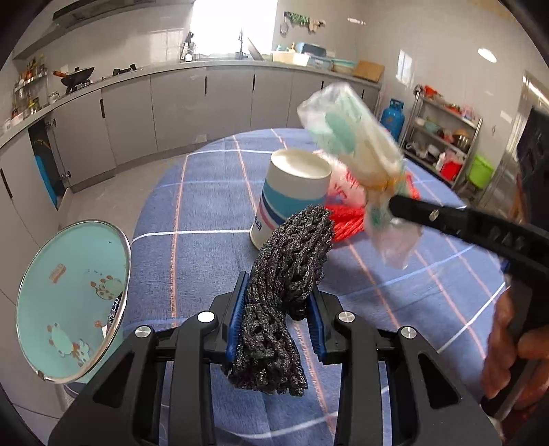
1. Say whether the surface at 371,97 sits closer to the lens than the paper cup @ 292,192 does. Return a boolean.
false
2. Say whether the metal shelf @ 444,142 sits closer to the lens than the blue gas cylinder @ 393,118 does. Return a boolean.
true
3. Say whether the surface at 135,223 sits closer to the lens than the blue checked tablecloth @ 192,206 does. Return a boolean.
false
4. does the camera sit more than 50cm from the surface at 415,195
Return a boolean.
false
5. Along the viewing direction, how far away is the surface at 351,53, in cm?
227.7cm
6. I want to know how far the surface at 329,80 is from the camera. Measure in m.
1.885m
